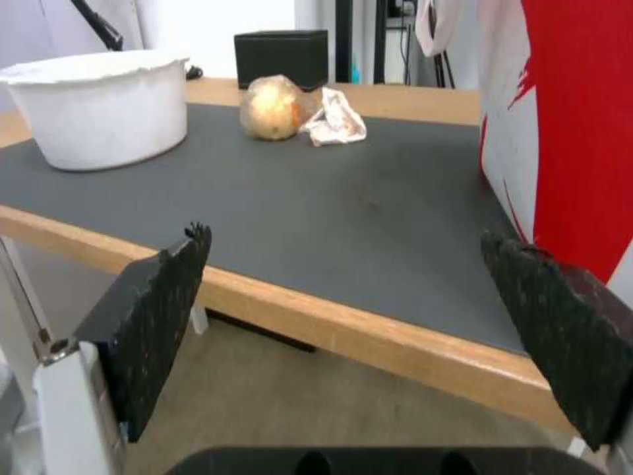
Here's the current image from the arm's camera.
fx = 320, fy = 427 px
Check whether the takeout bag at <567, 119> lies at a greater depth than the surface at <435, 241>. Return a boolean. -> false
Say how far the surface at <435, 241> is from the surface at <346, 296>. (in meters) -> About 0.103 meters.
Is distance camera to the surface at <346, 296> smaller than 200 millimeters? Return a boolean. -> false
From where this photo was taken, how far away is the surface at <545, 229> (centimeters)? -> 20.1 centimeters or so.
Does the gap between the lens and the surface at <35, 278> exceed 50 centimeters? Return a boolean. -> true
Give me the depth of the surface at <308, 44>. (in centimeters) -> Close to 71.8 centimeters.
